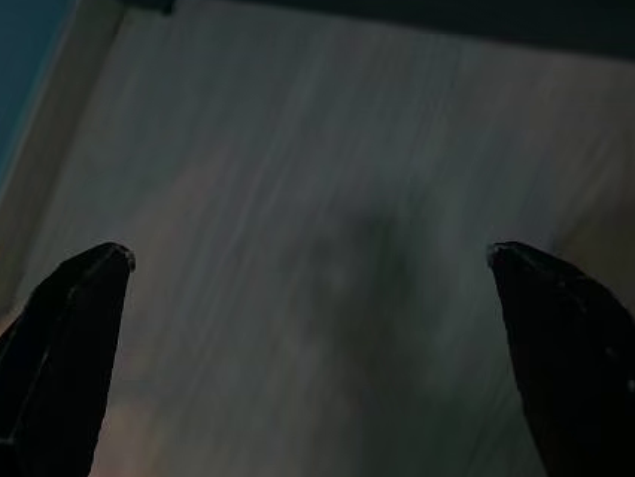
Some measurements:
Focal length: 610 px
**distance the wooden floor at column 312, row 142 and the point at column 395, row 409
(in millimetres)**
It's about 237mm.

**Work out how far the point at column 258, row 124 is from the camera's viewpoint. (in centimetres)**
It's roughly 57.6cm from the lens.

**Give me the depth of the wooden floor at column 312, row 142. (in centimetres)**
It's roughly 54.7cm from the lens.

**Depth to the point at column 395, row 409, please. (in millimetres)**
The depth is 478mm.

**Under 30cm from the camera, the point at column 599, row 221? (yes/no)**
no

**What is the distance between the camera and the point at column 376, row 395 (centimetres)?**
Approximately 48.6cm.

